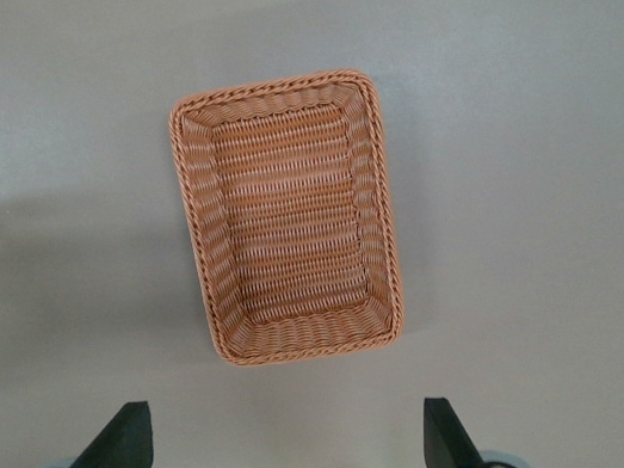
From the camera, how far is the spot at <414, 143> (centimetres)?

58.9 centimetres.

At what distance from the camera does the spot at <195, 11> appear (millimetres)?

567 millimetres.

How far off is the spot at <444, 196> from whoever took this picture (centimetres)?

60.0 centimetres.

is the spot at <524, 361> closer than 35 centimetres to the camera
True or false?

False.

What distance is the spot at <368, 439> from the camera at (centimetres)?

67.1 centimetres.

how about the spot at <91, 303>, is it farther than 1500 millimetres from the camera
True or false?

False.

